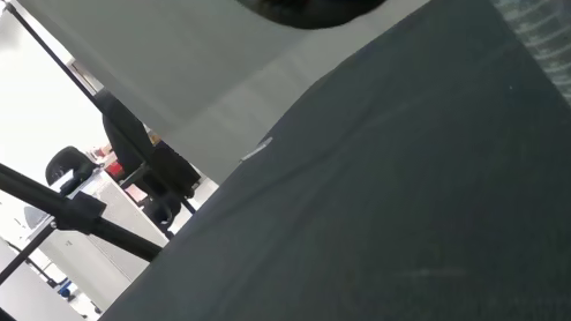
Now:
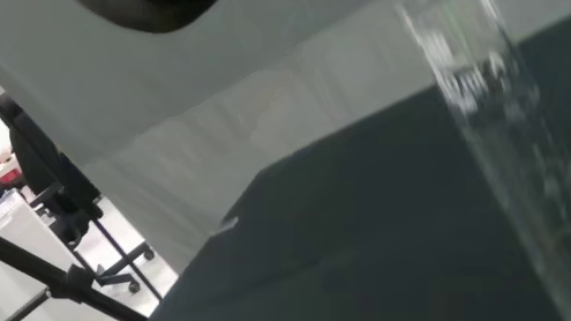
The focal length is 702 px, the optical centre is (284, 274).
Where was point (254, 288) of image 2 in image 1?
[266, 196]
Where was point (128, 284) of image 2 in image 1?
hidden
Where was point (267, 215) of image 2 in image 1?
[299, 126]
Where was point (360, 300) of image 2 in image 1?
[372, 178]
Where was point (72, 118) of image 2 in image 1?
[146, 87]
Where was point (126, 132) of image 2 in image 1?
[199, 96]
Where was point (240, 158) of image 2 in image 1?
hidden
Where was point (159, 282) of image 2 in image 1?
hidden
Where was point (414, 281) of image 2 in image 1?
[440, 141]
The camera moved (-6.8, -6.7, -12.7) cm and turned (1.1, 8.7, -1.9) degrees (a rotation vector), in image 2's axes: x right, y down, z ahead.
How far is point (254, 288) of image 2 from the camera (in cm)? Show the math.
Match in image 1: (266, 196)
Lens distortion: small
Corrected for the turn = (266, 196) rotated by (-1.1, -8.7, 1.9) degrees = (161, 206)
Disparity in x = 161 − 254 = -93 px
Pixels from centre = 161 − 284 = -123 px
Depth = (focal length × move right − pixels from centre × move ahead) / disparity = (702 × (-6.8) − (-123) × (-12.7)) / (-93) = (-4773.6 − 1562.1) / (-93) = -6335.7 / (-93) = 68.1 cm
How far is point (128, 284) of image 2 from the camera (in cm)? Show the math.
Match in image 1: hidden, so can't triangulate
Estimated depth ≈ 393.7 cm
